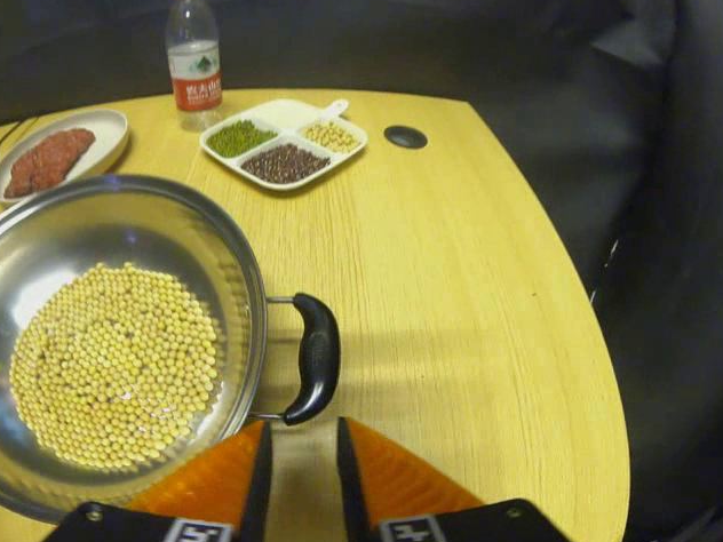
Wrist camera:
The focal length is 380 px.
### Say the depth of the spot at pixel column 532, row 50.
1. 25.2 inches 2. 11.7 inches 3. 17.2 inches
3. 17.2 inches

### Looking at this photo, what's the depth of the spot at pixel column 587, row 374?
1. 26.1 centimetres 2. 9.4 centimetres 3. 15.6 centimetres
1. 26.1 centimetres

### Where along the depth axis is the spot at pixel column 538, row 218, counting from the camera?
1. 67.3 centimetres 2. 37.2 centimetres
2. 37.2 centimetres

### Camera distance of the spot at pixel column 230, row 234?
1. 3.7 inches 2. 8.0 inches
2. 8.0 inches

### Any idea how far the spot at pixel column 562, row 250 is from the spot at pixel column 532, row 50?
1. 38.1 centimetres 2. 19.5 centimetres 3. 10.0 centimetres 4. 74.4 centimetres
1. 38.1 centimetres

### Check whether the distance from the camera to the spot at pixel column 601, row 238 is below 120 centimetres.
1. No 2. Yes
2. Yes

